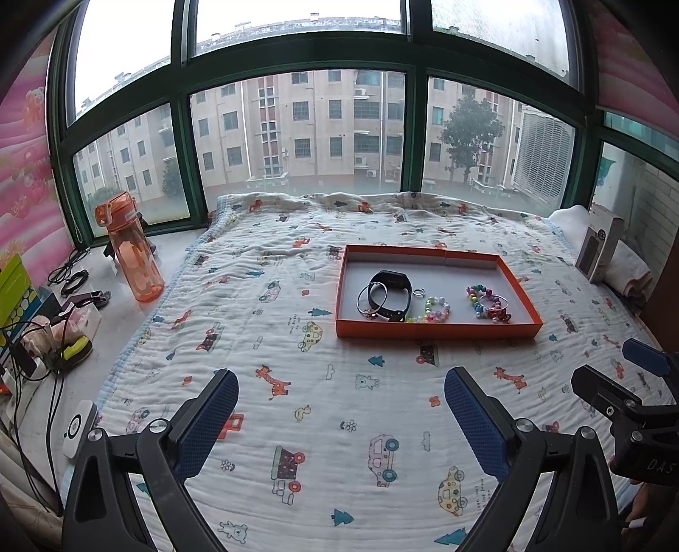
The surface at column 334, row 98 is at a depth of 51 centimeters.
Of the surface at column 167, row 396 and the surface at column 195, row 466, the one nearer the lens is the surface at column 195, row 466.
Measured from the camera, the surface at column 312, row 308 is 38 centimeters away.
